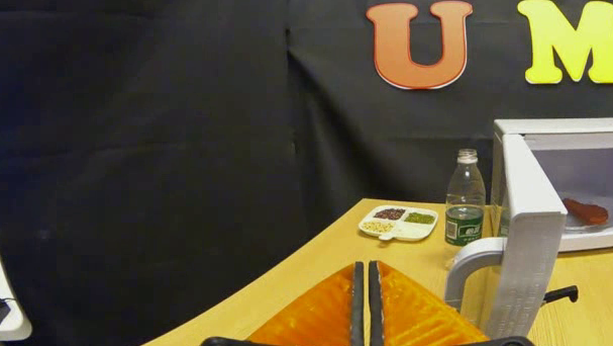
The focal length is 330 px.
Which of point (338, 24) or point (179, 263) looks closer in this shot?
point (179, 263)

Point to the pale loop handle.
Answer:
(466, 265)

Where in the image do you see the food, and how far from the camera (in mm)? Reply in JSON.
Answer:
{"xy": [586, 211], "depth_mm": 408}

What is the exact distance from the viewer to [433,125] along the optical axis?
794mm

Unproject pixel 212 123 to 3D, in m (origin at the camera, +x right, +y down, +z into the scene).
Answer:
(-0.231, -0.125, 0.753)

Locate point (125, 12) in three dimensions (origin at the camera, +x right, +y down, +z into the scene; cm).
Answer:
(-41.8, -35.5, 53.9)

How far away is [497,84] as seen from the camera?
702 mm

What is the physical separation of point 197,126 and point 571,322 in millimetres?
803

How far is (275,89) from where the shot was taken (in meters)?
0.863

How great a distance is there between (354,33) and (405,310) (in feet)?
2.911

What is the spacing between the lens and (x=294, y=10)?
877 mm

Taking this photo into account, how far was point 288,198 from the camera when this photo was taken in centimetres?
94.4

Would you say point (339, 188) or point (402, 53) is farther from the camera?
point (339, 188)

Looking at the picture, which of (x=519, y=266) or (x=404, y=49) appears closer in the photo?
(x=519, y=266)

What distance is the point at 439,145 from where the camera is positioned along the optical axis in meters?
0.799

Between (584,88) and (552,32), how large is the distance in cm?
19.8

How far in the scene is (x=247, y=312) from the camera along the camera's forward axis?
0.391 meters

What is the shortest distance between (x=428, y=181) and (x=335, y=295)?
0.783 m

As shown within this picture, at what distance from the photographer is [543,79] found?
25.26 inches
